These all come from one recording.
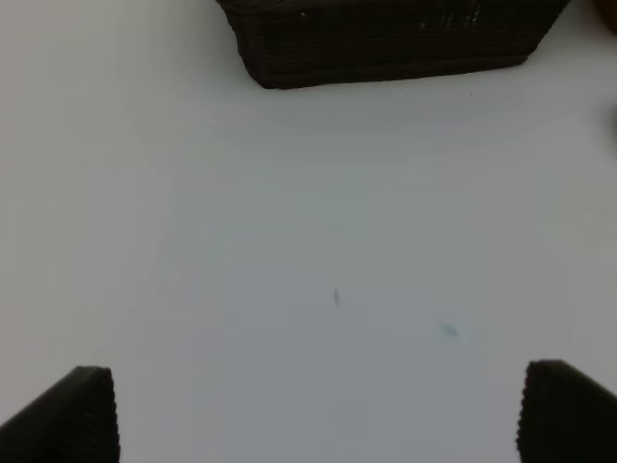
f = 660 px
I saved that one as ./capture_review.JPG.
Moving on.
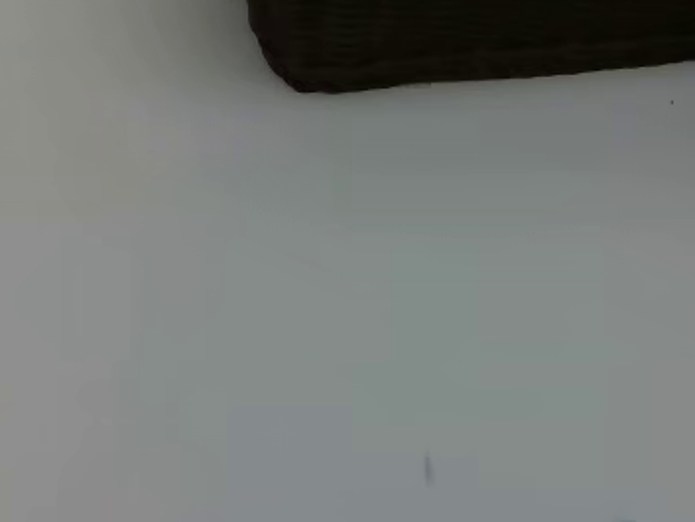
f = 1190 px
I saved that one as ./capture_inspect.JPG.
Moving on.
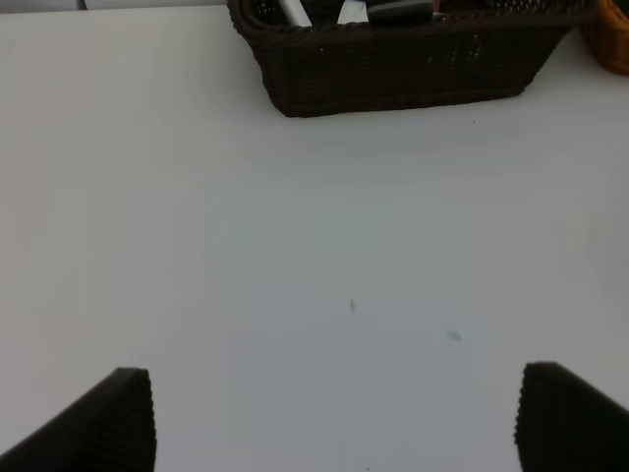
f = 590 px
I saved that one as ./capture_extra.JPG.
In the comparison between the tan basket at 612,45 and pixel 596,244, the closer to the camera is pixel 596,244.
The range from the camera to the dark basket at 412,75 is 0.468 meters.
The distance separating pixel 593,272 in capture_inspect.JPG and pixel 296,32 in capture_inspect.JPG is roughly 0.135 meters.
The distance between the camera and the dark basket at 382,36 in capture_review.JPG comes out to 0.414 meters.
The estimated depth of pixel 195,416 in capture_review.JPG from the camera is 0.313 meters.
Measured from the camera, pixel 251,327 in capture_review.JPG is 0.344 meters away.
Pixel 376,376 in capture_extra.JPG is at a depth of 0.378 meters.
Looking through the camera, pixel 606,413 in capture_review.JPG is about 0.098 meters away.
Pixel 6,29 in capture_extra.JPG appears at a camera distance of 0.578 meters.
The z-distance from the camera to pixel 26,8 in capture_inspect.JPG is 0.501 meters.
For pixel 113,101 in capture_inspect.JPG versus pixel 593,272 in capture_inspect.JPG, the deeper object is pixel 113,101 in capture_inspect.JPG.
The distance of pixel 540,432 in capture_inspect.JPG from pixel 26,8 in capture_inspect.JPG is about 0.283 meters.
